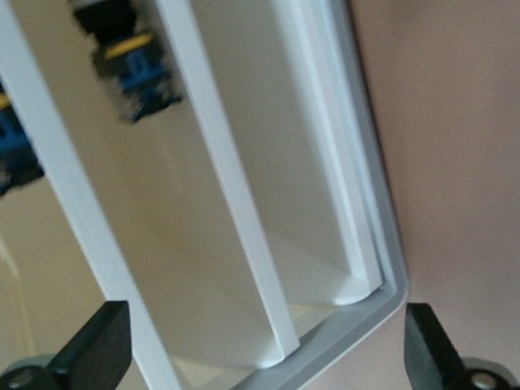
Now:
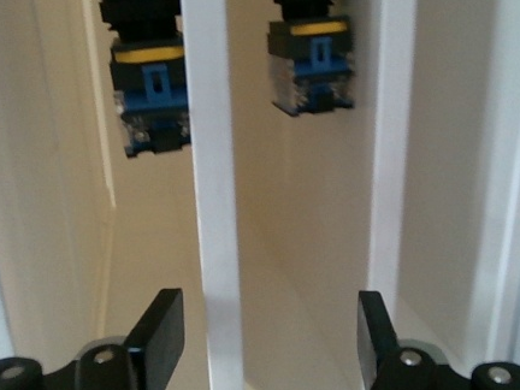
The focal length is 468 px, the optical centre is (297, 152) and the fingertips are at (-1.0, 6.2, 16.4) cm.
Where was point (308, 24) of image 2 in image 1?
[119, 44]
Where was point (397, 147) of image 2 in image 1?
[218, 118]
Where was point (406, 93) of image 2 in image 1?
[209, 75]
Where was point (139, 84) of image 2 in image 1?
out of view
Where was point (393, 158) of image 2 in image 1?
[217, 127]
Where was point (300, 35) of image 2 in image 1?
[114, 56]
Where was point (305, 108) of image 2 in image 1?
[143, 112]
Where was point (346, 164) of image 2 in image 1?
[193, 146]
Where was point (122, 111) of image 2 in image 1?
out of view
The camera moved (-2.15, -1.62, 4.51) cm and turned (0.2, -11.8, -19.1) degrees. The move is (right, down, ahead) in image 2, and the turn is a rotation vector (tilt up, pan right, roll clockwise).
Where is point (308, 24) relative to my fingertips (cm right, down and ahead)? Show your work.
Match in image 1: (119, 44)
Lens distortion: small
With the camera's turn undone = (119, 44) rotated by (-0.2, 11.8, 19.1) degrees = (263, 16)
Shift in x = 263 - 308 = -45 px
Pixels from centre = 263 - 297 = -34 px
Depth = (focal length · move right - pixels from centre · move ahead) / shift = (468 · (-2.15) - (-34) · 4.51) / (-45) = (-1006.2 - (-153.34)) / (-45) = -852.86 / (-45) = 19.0 cm
Right of the camera = (x - centre x) · depth / focal length = (308 - 297) · 19.0 / 468 = 0.4 cm
Down from the camera = (y - centre y) · depth / focal length = (24 - 152) · 19.0 / 468 = -5.2 cm
Offset = (right, down, depth) - fingertips = (0.4, -5.2, 19.0) - (-1.0, 6.2, 16.4) = (1.4, -11.4, 2.6) cm
Would closing now pinch that exact spot? no
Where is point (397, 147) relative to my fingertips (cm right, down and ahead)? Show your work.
Match in image 1: (218, 118)
Lens distortion: small
With the camera's turn undone = (218, 118) rotated by (-0.2, 11.8, 19.1) degrees = (328, 112)
Shift in x = 328 - 397 = -69 px
Pixels from centre = 328 - 297 = 31 px
Depth = (focal length · move right - pixels from centre · move ahead) / shift = (468 · (-2.15) - 31 · 4.51) / (-69) = (-1006.2 - 139.81) / (-69) = -1146.01 / (-69) = 16.6 cm
Right of the camera = (x - centre x) · depth / focal length = (397 - 297) · 16.6 / 468 = 3.5 cm
Down from the camera = (y - centre y) · depth / focal length = (147 - 152) · 16.6 / 468 = -0.2 cm
Offset = (right, down, depth) - fingertips = (3.5, -0.2, 16.6) - (-1.0, 6.2, 16.4) = (4.5, -6.4, 0.2) cm
Would closing now pinch that exact spot? no
